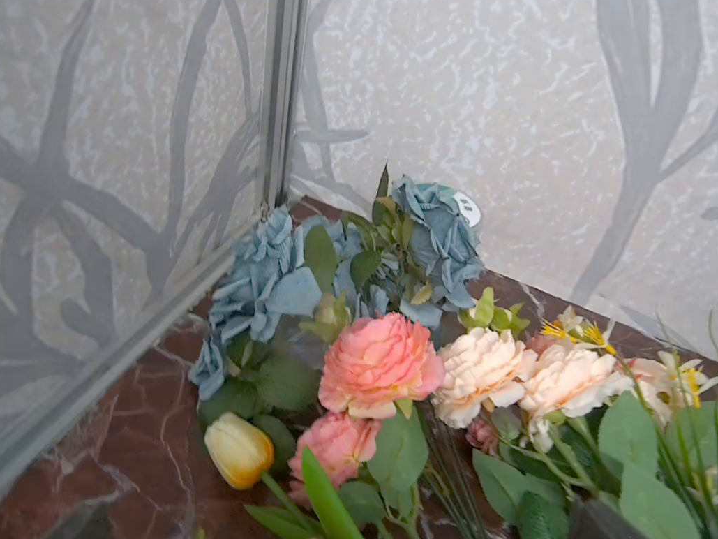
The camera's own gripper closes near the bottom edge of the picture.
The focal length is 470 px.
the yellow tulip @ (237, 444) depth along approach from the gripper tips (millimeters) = 143
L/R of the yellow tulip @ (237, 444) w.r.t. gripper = left
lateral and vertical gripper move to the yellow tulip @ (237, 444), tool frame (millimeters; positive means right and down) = [-61, 130]
